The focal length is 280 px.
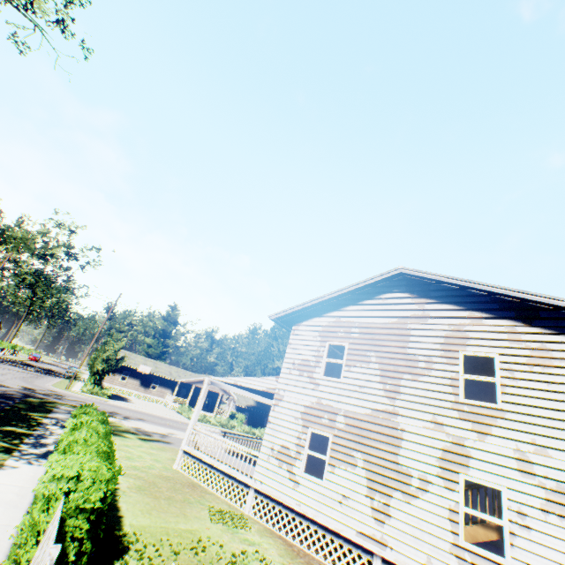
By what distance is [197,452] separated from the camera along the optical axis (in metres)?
13.7

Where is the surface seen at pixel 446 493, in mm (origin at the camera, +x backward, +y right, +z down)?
(-7852, 4551, 5852)

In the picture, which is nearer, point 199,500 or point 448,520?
point 448,520

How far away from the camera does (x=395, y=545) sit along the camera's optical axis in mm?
7934

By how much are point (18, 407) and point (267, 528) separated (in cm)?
1604

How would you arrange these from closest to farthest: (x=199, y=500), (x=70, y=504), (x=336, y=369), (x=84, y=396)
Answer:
(x=70, y=504), (x=199, y=500), (x=336, y=369), (x=84, y=396)

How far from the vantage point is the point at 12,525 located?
5930 mm

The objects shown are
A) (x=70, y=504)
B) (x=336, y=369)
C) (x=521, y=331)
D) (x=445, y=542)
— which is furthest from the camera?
(x=336, y=369)

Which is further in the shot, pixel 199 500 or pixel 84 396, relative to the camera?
pixel 84 396

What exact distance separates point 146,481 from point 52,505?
22.7 feet

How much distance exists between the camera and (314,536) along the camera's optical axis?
921 centimetres

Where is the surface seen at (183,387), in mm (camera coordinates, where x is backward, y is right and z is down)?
(-50688, -17820, 18770)

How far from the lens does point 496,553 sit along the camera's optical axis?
39.2 feet

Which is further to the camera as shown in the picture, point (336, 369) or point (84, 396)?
point (84, 396)

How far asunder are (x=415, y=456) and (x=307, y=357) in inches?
210

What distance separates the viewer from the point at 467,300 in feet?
32.8

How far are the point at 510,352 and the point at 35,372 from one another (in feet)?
179

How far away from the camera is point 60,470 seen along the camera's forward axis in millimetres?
5207

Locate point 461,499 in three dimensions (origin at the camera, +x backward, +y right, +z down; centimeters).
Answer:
(-762, 482, 584)

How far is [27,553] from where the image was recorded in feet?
15.2

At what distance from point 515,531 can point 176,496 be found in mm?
10362

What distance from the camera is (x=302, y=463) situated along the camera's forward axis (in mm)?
10500

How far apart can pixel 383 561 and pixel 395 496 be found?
5.38ft
